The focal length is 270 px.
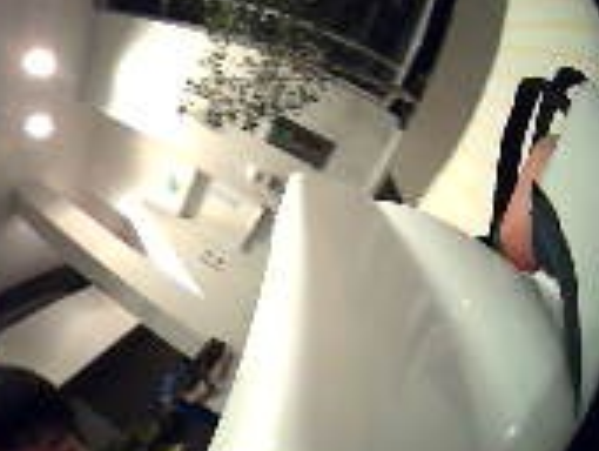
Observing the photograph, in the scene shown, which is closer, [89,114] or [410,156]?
[410,156]

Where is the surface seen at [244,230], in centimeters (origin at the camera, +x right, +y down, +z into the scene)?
(-75.5, 7.8, 389.9)

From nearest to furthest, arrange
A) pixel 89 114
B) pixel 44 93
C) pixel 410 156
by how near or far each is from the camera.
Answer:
pixel 410 156 → pixel 44 93 → pixel 89 114

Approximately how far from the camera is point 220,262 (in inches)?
160.80

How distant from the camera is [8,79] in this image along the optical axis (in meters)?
1.56

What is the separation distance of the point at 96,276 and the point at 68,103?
8.579ft

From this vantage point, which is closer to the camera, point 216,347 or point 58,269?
point 216,347

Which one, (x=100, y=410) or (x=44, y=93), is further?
(x=100, y=410)

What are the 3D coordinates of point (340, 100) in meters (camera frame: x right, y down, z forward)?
(0.502, -1.286, 2.877)

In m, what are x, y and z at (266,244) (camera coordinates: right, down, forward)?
(-0.453, 0.270, 3.905)

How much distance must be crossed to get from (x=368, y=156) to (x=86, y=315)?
5545mm

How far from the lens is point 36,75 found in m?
1.91

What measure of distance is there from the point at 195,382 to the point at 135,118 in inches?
132.78

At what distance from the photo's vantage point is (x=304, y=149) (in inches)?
122.63

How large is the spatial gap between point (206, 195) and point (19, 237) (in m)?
3.42

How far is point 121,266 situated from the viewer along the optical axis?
2767 mm

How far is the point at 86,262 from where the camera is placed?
267.7 cm

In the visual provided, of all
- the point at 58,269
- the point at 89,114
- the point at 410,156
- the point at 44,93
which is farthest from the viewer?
the point at 58,269

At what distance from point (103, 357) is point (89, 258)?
9.343ft

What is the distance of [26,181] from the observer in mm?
2567

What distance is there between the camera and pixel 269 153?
10.338 ft

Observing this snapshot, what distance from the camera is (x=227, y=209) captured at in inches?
150.34

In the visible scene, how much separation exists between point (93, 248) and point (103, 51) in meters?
2.78
